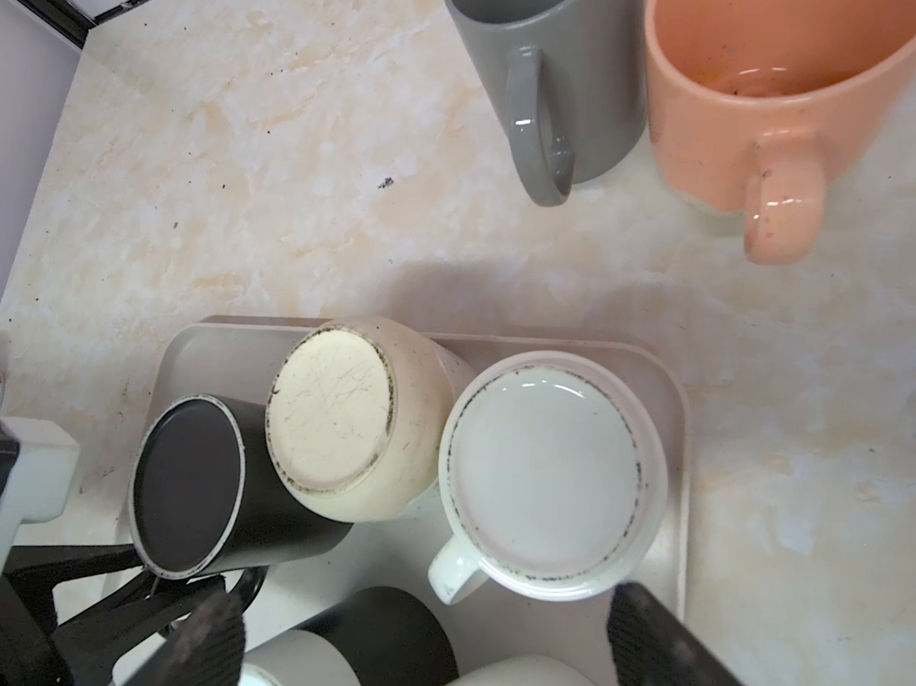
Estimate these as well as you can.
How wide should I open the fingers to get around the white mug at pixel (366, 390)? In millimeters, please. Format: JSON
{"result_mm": 80}
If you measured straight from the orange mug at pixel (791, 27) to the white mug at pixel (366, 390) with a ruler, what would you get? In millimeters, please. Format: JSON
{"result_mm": 245}
